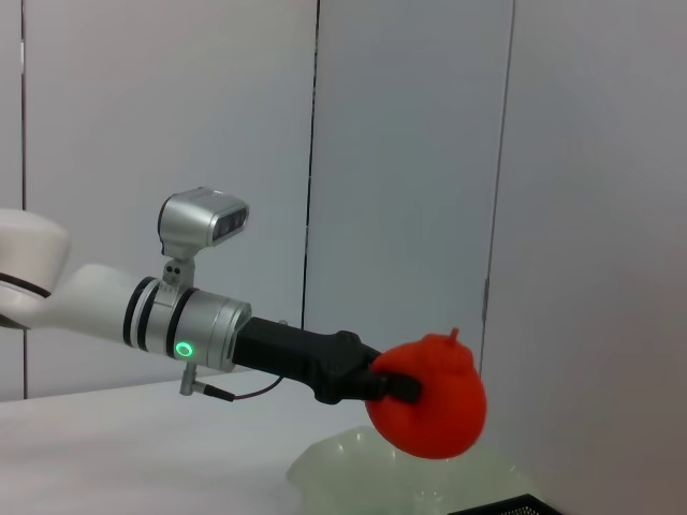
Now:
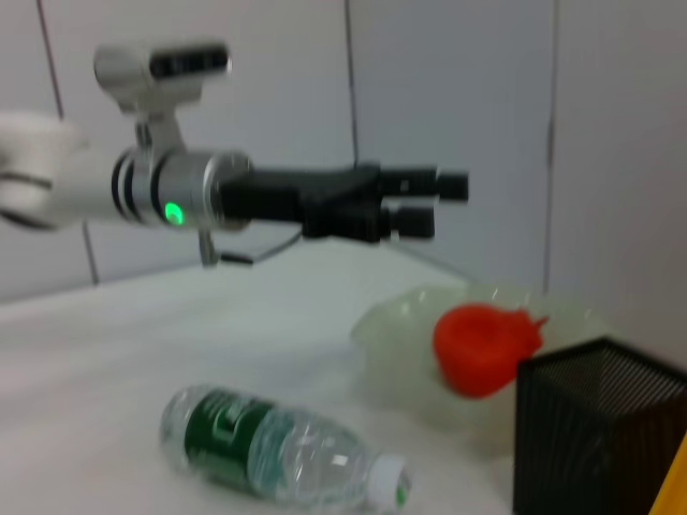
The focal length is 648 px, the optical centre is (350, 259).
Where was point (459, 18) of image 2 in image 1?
[410, 181]
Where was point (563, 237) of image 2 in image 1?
[492, 388]
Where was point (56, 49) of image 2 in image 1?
[30, 165]
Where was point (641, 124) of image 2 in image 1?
[563, 294]
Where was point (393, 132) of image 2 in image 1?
[342, 272]
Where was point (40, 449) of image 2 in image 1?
out of view
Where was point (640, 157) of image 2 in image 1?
[562, 322]
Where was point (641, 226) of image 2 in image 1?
[562, 386]
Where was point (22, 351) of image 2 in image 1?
out of view
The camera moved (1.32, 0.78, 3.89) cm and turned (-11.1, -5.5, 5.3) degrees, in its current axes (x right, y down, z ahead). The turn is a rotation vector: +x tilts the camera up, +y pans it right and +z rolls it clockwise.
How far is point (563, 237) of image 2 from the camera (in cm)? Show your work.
Same point in image 1: (492, 388)
Lens distortion: small
Without the rotation = (492, 388) rotated by (11.1, 5.5, -5.3) degrees = (561, 246)
Disparity in y = 246 − 237 = 9 px, too small to triangulate
Depth by eye ≈ 66.4 cm
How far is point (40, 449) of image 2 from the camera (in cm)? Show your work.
Same point in image 1: out of view, so can't triangulate
Depth by eye ≈ 50.9 cm
